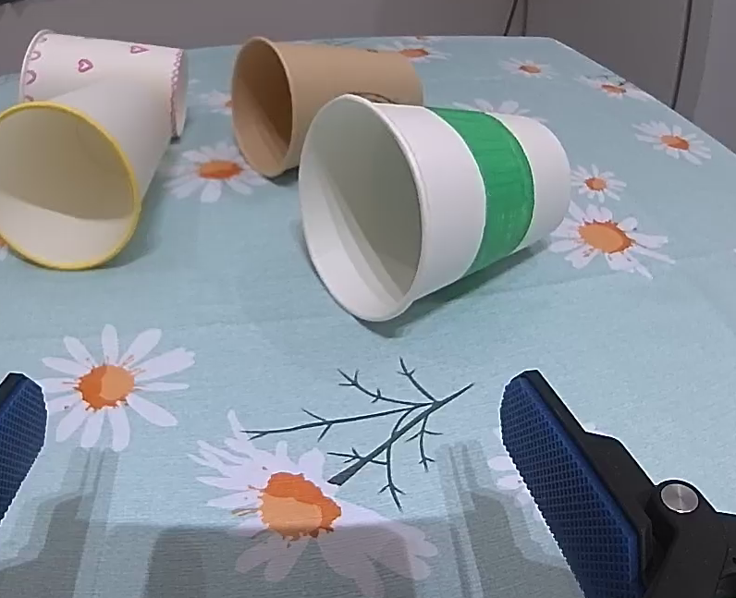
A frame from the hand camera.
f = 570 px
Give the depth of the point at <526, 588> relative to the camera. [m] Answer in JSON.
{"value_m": 0.131}
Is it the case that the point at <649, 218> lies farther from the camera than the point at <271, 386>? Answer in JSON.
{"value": true}
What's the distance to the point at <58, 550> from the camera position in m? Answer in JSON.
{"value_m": 0.126}
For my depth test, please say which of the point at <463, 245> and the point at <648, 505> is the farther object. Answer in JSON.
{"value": "point at <463, 245>"}
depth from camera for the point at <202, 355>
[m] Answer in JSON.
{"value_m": 0.187}
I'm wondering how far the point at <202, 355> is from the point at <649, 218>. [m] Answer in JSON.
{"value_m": 0.226}
